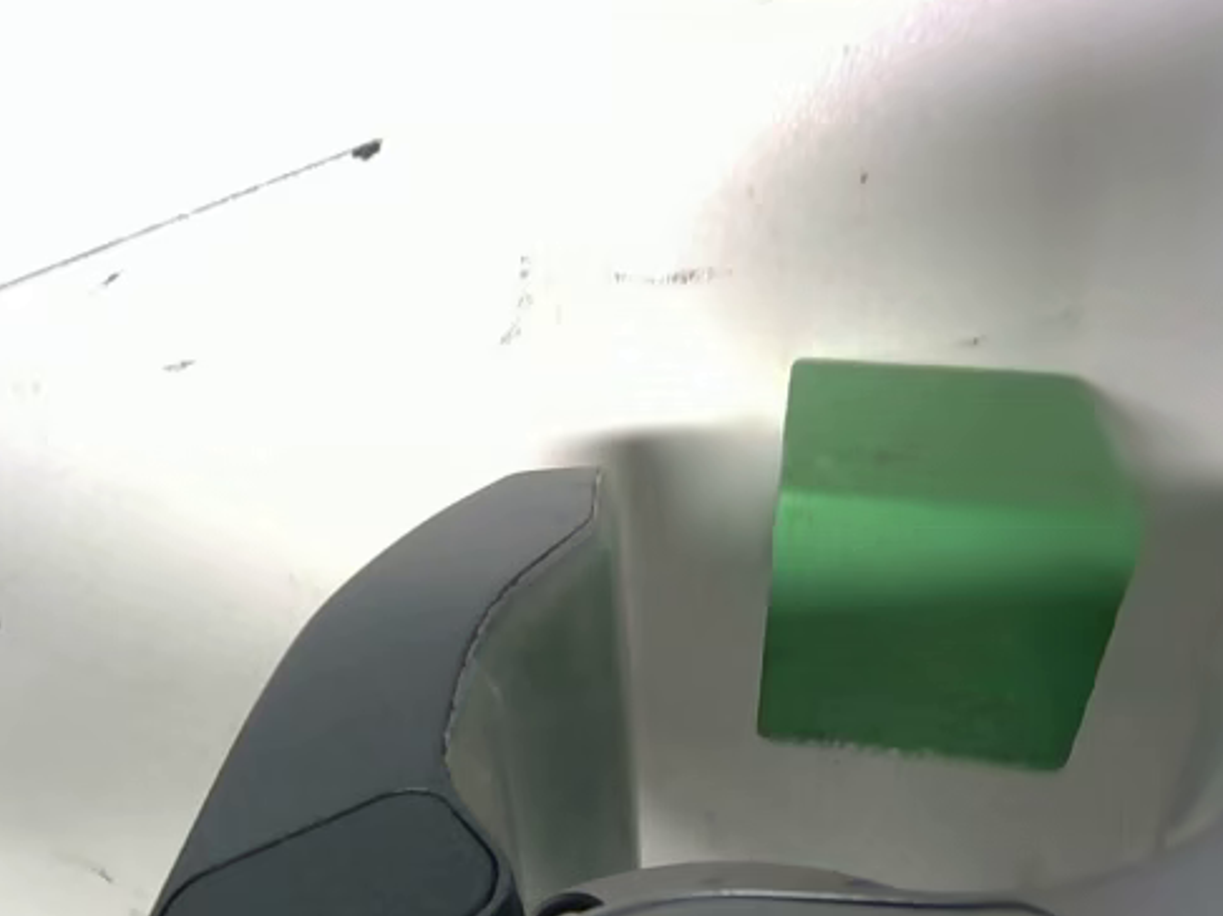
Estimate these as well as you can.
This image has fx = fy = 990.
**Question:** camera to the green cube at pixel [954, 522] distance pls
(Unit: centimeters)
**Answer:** 10.8

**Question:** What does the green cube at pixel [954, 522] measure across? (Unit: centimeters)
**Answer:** 3.8

